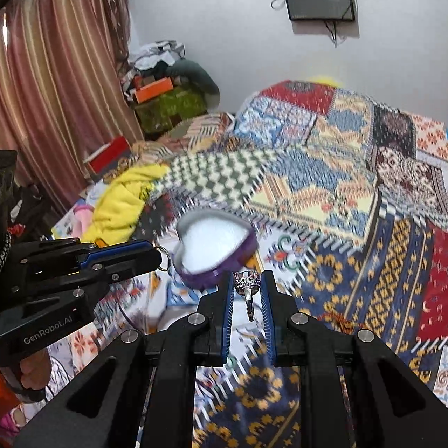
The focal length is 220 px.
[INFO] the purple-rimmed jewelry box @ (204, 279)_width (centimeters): 9
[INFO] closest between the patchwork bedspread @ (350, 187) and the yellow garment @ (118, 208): patchwork bedspread
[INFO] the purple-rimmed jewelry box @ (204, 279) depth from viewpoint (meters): 0.22
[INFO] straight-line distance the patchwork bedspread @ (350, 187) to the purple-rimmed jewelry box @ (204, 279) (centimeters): 23
